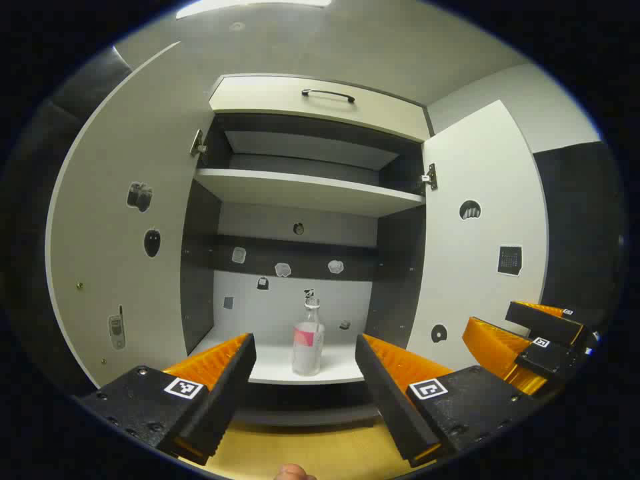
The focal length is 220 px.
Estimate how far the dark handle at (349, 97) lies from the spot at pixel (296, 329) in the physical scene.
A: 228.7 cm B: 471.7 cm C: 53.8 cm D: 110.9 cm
C
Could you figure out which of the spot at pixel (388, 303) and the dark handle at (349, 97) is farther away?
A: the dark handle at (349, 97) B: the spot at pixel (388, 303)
B
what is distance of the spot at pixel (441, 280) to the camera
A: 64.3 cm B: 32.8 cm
B
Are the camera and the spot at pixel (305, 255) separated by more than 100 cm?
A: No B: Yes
A
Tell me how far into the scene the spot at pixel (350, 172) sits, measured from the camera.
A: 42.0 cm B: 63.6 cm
B
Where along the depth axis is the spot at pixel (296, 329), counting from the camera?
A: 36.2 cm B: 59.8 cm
A
